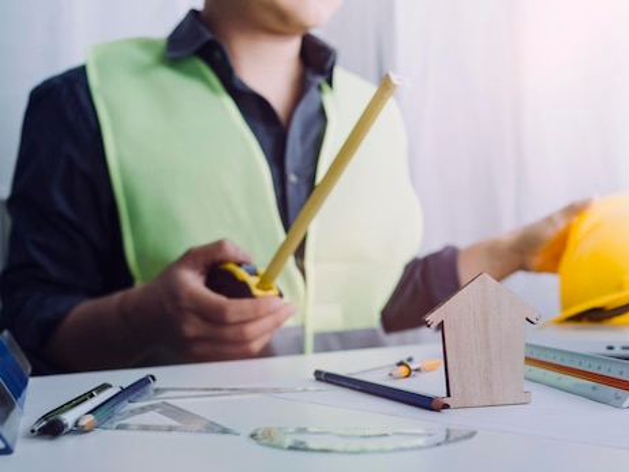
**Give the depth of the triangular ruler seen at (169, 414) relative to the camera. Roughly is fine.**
1.1 metres.

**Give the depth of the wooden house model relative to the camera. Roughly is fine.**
1.1 metres.

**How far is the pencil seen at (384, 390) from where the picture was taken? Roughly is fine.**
1.2 metres.

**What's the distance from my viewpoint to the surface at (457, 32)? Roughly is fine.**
2.0 metres.

